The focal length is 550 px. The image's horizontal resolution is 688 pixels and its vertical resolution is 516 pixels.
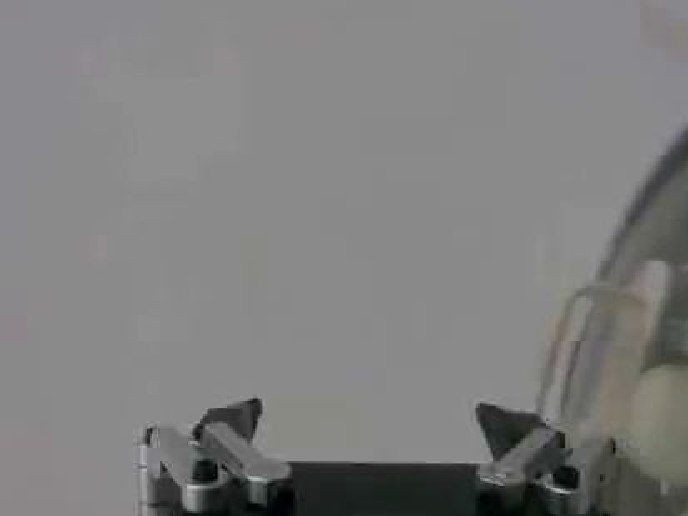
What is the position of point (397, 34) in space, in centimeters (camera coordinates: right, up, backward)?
(6.0, 25.0, -62.2)

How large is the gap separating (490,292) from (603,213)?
0.142m

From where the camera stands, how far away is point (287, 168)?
622 millimetres

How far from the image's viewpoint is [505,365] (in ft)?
1.927

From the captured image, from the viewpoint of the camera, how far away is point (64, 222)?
25.16 inches

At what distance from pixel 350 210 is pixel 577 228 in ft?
0.794

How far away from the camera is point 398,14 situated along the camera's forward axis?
2.045ft

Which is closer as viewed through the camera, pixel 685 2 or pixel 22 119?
pixel 685 2

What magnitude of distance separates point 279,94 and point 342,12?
0.117 meters

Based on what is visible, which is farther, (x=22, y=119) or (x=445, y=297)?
(x=22, y=119)

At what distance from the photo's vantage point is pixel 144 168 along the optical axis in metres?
0.635

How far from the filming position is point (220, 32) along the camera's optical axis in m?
0.636

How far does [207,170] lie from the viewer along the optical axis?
62.9 centimetres

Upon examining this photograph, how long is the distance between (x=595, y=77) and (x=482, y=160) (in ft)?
0.482

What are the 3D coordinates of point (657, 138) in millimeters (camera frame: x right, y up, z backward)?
(326, 124, -573)

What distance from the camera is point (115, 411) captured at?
0.626m

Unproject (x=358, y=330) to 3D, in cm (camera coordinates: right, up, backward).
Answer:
(1.7, -8.0, -60.5)

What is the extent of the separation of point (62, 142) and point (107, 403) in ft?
1.012

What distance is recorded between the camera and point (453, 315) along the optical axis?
595 mm

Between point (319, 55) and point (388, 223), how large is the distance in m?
0.207
